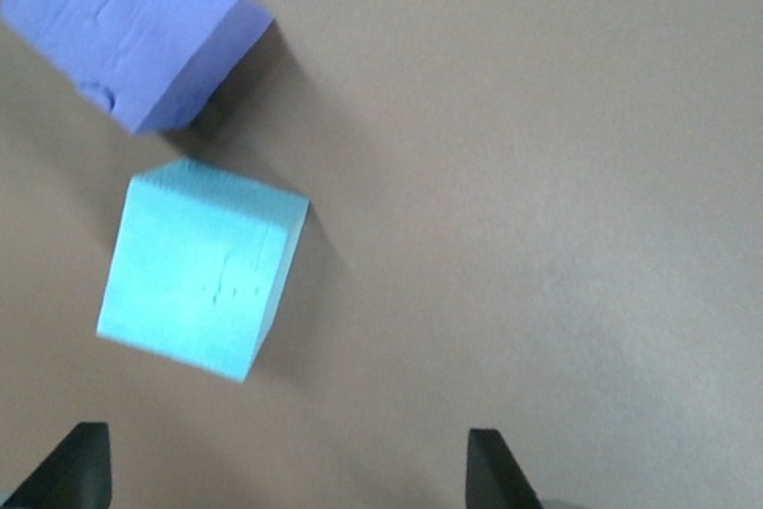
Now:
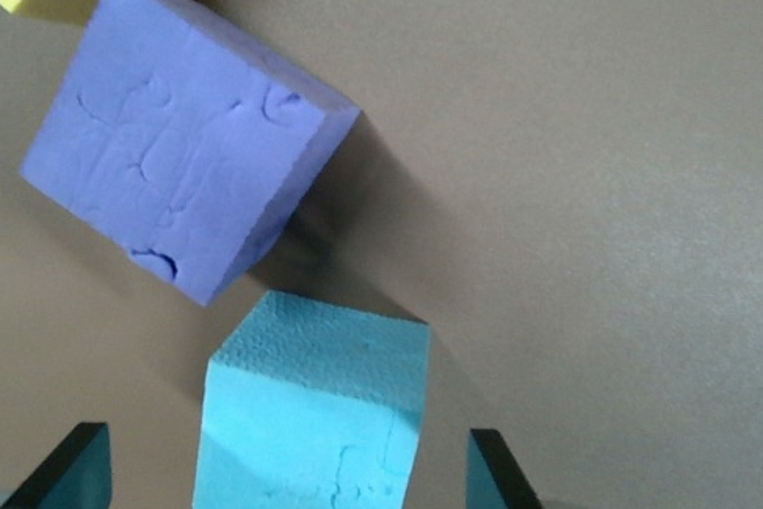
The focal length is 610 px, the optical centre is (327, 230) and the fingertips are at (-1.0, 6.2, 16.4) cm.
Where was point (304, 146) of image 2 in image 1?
[223, 18]
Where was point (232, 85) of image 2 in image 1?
out of view
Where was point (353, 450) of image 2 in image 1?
[234, 256]
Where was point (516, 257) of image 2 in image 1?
[383, 153]
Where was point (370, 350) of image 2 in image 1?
[258, 195]
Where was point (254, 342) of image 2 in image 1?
[168, 177]
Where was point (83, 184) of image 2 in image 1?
[49, 25]
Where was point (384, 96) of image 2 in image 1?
[294, 10]
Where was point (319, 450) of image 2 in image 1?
[208, 255]
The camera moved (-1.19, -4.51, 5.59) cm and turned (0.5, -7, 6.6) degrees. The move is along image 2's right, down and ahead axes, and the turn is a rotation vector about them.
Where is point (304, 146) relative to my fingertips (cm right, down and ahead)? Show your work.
Match in image 1: (223, 18)
Lens distortion: small
With the camera's turn undone = (223, 18) rotated by (-0.5, 7, -6.6) degrees = (276, 36)
Parallax in y = 36 - 146 = -110 px
Pixels from centre = 36 - 230 = -194 px
Depth = (focal length * move down - pixels from centre * move ahead) / parallax = (610 * (-4.51) - (-194) * 5.59) / (-110) = (-2751.1 - (-1084.46)) / (-110) = -1666.64 / (-110) = 15.2 cm
Right of the camera = (x - centre x) * depth / focal length = (304 - 327) * 15.2 / 610 = -0.6 cm
Down from the camera = (y - centre y) * depth / focal length = (146 - 230) * 15.2 / 610 = -2.1 cm
From the fingertips = (right, down, depth) - fingertips = (-0.6, -2.1, 15.2) - (-1.0, 6.2, 16.4) = (0.4, -8.3, -1.2) cm
Is that point where the fingertips would close? no
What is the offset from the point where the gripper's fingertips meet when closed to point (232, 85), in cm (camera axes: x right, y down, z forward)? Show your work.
Match in image 1: out of view, so can't triangulate
Estimated depth ≈ 14.5 cm
Right of the camera = (x - centre x) * depth / focal length = (232 - 327) * 14.5 / 610 = -2.3 cm
Down from the camera = (y - centre y) * depth / focal length = (85 - 230) * 14.5 / 610 = -3.4 cm
From the fingertips = (right, down, depth) - fingertips = (-2.3, -3.4, 14.5) - (-1.0, 6.2, 16.4) = (-1.3, -9.6, -1.9) cm
Is that point where the fingertips would close? no
